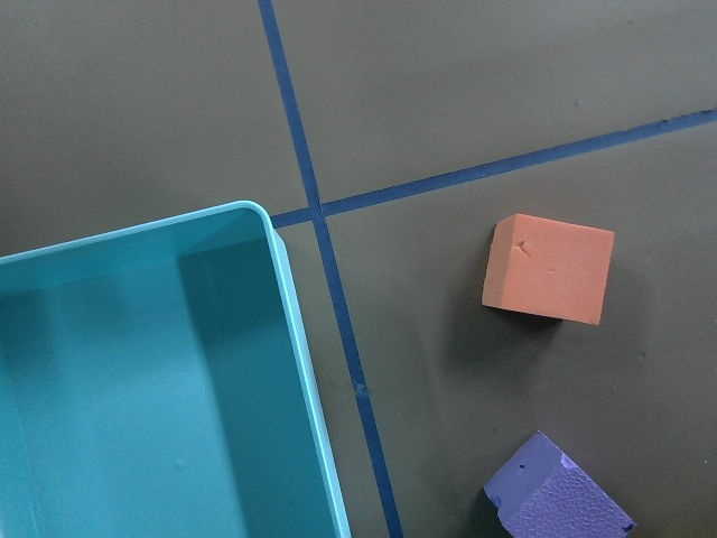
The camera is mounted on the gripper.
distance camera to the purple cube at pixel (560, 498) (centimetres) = 32.8
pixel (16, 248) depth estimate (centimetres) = 38.8
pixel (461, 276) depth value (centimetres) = 38.5
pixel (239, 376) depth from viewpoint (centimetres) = 38.4
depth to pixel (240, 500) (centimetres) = 38.4
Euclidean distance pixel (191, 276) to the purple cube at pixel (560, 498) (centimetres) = 29.3
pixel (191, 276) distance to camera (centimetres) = 38.6
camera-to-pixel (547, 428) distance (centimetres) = 38.4
